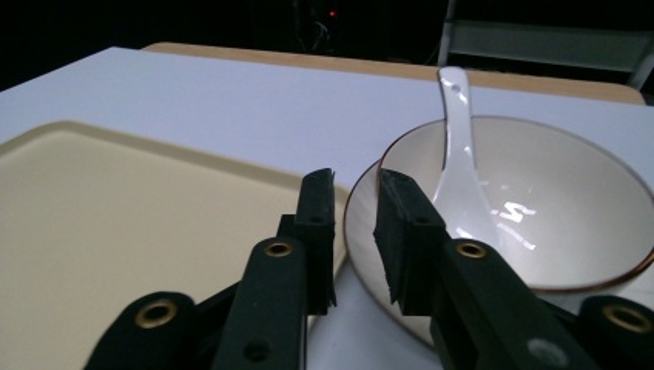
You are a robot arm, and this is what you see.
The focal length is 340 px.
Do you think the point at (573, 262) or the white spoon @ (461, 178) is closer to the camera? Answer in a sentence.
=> When the point at (573, 262) and the white spoon @ (461, 178) are compared by distance to the camera, the closer is the point at (573, 262).
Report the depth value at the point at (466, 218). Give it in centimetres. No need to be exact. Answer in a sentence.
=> The camera is separated from the point at (466, 218) by 19 cm.
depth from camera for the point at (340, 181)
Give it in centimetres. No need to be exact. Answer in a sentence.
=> The camera sees the point at (340, 181) at a depth of 28 cm.
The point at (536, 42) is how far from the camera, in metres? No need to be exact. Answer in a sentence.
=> Relative to the camera, the point at (536, 42) sits at a depth of 1.39 m.
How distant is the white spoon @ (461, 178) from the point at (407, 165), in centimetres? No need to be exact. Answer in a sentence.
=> In the real scene, the point at (407, 165) and the white spoon @ (461, 178) are separated by 4 cm, point to point.
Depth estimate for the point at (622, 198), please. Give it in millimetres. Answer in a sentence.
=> In camera coordinates, the point at (622, 198) has a depth of 150 mm.
